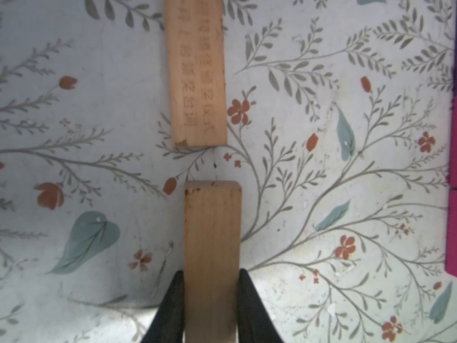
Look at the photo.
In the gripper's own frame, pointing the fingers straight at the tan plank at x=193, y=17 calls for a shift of 0.7 cm to the left and 10.5 cm up.
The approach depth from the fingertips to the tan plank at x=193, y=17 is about 3.4 cm.
